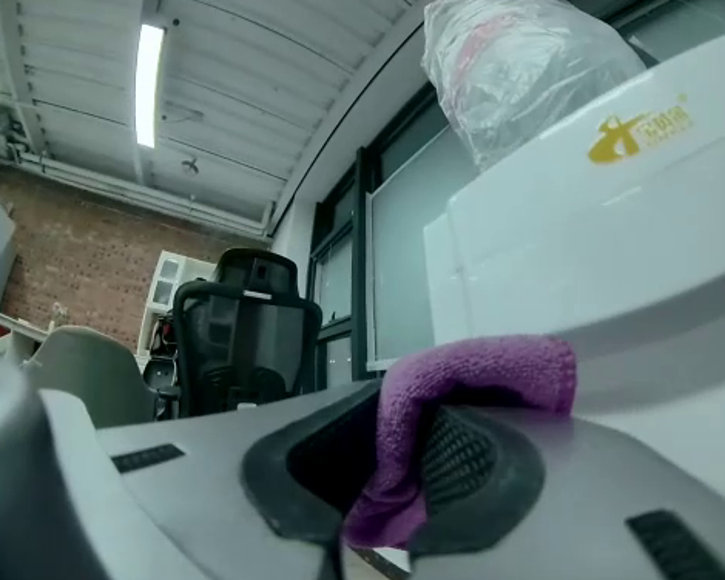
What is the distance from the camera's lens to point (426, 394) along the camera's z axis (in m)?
0.09

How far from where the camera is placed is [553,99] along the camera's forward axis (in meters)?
0.11

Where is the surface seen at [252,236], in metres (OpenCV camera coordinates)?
(-1.533, -0.699, 3.081)

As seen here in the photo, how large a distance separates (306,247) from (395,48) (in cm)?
191.3

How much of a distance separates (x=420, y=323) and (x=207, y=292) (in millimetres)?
855

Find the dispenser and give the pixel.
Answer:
(648, 230)

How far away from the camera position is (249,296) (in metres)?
0.73

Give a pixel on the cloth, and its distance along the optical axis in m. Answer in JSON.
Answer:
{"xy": [404, 418], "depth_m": 0.091}

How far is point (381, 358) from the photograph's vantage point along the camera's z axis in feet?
4.16

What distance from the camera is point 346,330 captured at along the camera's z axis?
60.18 inches

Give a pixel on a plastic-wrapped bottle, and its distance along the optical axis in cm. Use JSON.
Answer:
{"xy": [525, 59], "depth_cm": 11.9}

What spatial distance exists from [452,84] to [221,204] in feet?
11.36

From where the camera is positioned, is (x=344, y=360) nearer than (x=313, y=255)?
Yes

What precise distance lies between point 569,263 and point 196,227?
11.859 ft

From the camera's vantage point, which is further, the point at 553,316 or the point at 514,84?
the point at 514,84

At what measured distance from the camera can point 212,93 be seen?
1.53m

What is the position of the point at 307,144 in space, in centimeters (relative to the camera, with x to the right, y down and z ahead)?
(-61.1, -148.1, 214.1)

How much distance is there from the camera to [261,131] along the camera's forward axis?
6.478ft

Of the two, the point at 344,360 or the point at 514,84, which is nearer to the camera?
the point at 514,84

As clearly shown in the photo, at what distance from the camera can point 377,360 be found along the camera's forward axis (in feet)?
4.25
